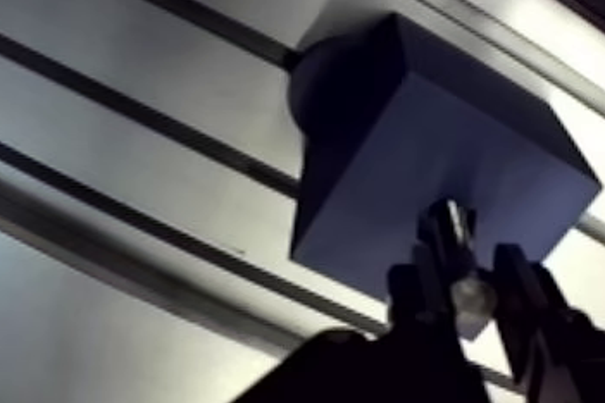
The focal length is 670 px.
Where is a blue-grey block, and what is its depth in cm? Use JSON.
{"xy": [428, 131], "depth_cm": 19.0}
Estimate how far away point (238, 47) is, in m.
0.249
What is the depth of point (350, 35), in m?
0.242
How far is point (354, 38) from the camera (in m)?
0.240
